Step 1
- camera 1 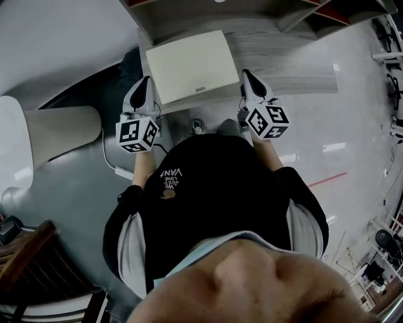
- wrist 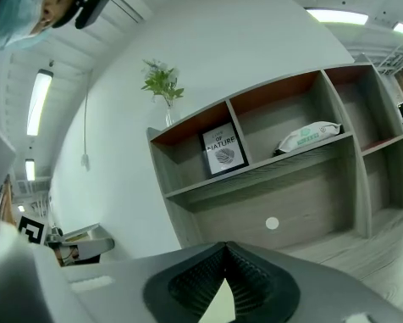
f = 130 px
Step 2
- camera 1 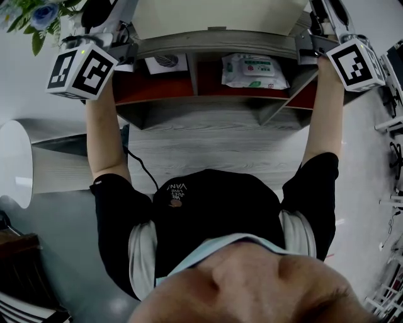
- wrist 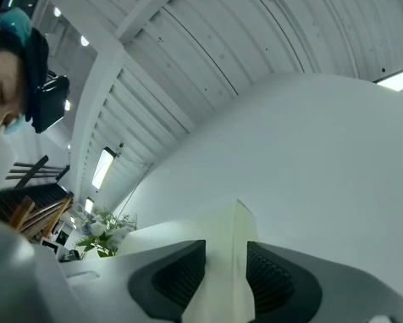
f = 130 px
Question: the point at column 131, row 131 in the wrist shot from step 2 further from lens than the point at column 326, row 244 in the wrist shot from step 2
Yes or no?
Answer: yes

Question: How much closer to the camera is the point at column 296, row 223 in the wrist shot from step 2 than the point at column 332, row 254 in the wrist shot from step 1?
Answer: 0.063 metres

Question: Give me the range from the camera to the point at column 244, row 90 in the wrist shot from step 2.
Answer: ~1.213 metres

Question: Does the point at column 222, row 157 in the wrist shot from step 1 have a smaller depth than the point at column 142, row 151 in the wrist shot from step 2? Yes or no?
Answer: yes

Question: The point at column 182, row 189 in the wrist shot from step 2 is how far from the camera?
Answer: ~0.482 metres

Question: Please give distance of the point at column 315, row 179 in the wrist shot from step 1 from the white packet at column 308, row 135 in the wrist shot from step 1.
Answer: ~0.182 metres

